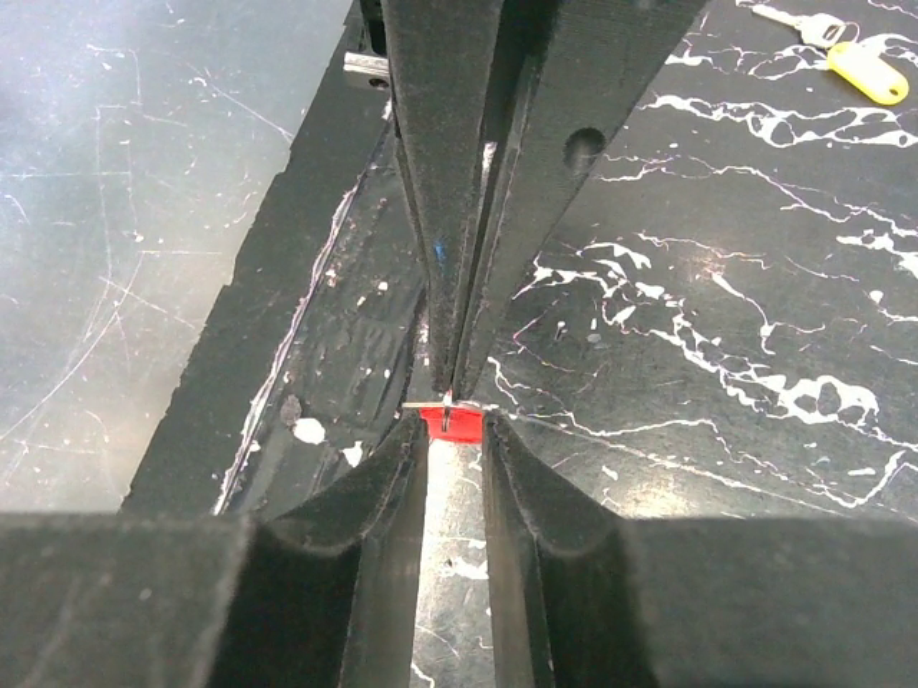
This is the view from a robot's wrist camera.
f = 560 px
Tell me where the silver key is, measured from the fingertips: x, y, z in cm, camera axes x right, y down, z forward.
(21.9, -21.3, 18.5)
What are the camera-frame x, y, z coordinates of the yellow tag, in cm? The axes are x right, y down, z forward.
(24.0, -15.0, 31.5)
